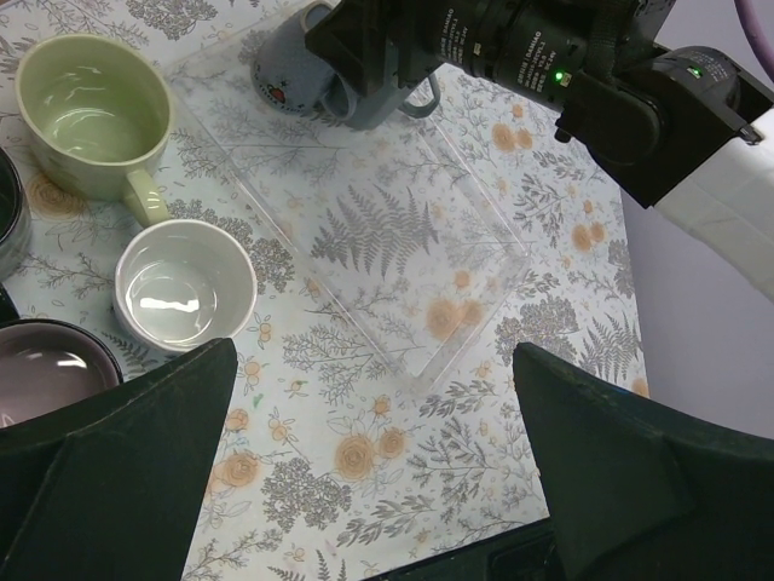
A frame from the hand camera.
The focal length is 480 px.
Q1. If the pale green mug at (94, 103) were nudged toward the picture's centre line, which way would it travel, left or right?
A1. Right.

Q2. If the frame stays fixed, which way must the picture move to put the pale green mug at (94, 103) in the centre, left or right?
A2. Right.

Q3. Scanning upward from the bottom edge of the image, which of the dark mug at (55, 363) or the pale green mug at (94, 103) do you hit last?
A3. The pale green mug.

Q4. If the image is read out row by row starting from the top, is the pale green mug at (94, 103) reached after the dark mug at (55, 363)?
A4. No.

